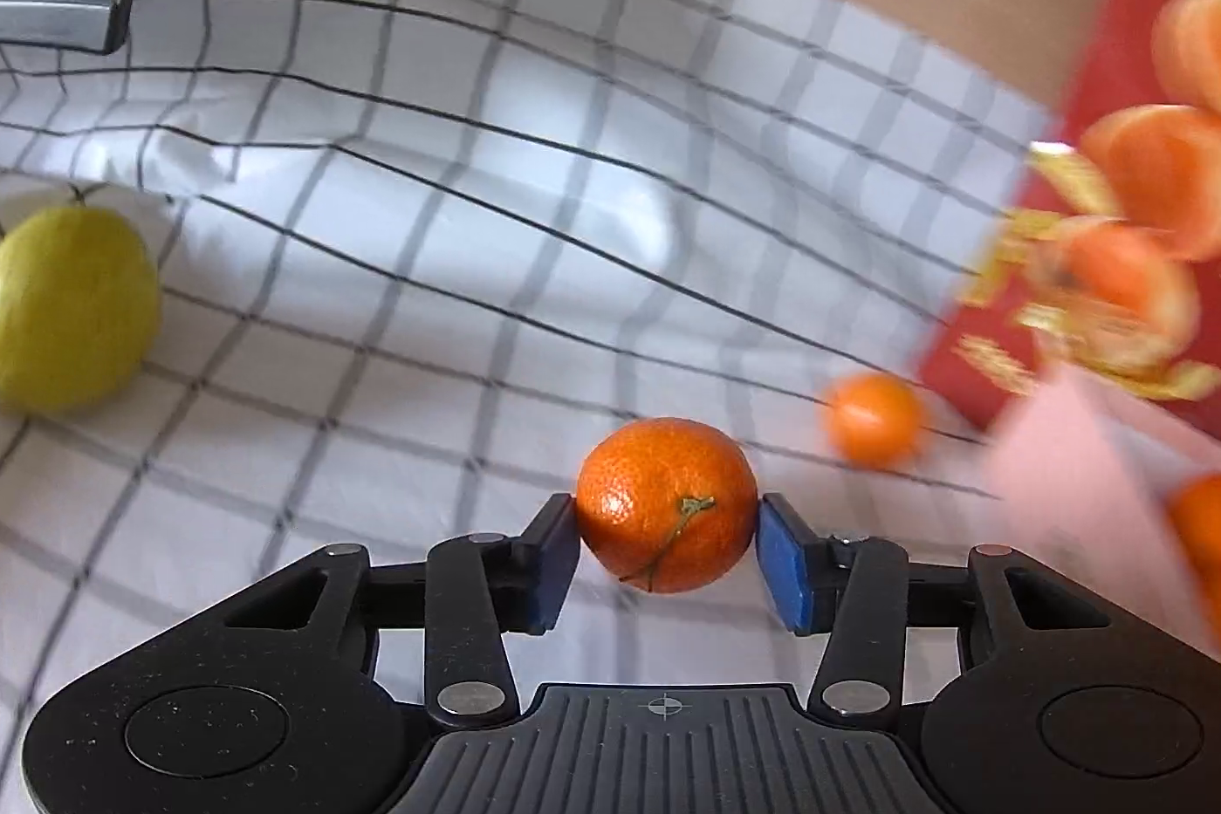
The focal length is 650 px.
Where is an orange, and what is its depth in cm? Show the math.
Position in the image: (668, 493)
Edges: (576, 505), (757, 505)
Size in pixels = 757 - 576 = 181 px
Real size ≈ 3.9 cm
Distance from the camera = focal length × real size / size in pixels = 650 × 3.9 / 181 = 14.0 cm
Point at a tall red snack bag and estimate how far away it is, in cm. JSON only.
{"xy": [1176, 249], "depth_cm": 23.3}
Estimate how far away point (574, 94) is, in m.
0.240
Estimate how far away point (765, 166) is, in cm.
28.8
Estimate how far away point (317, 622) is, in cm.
7.0
